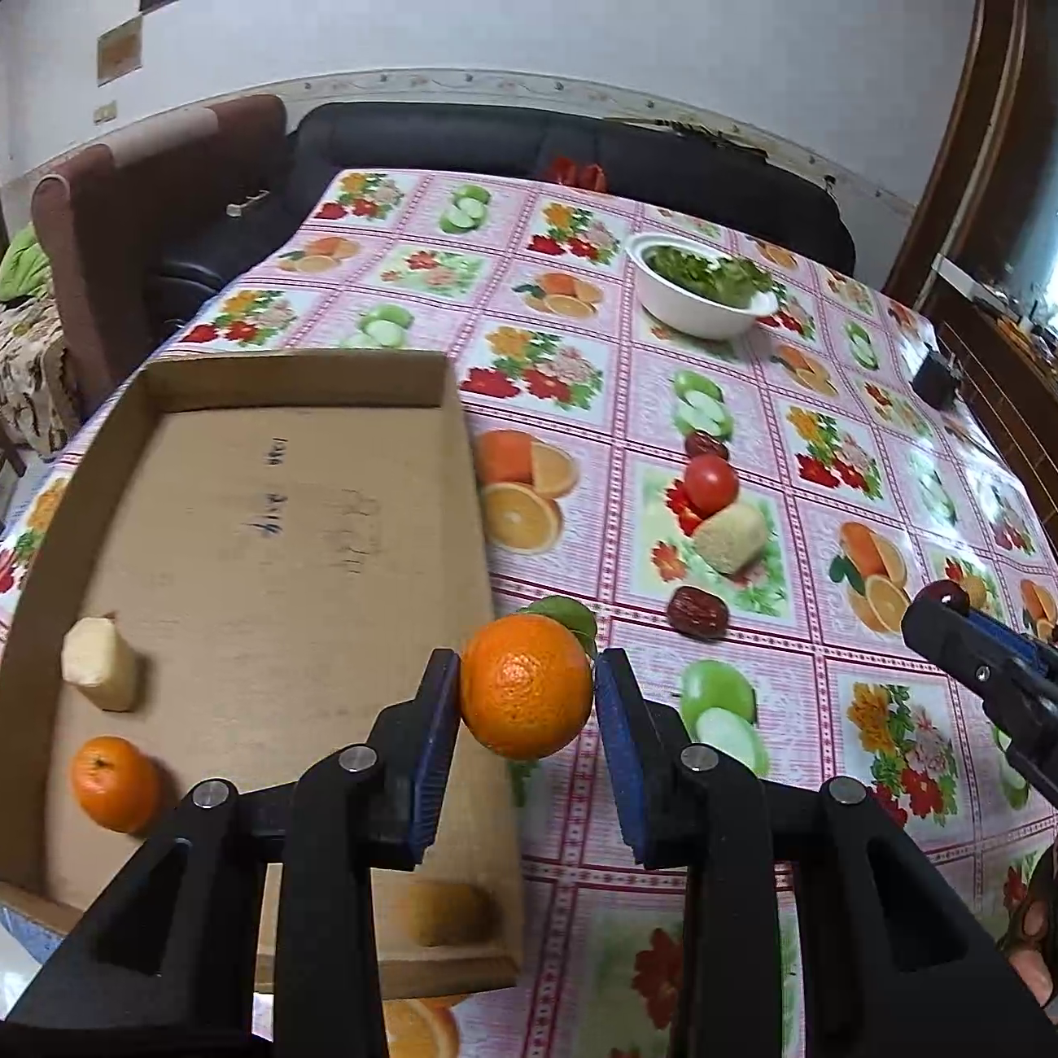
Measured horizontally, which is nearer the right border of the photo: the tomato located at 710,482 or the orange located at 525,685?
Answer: The tomato.
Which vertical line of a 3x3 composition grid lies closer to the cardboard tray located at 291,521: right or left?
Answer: Left.
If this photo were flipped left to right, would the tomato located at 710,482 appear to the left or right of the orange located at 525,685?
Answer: Left.
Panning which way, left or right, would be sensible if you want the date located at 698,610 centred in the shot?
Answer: Right.
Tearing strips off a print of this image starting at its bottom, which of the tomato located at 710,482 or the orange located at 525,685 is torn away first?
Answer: The orange.
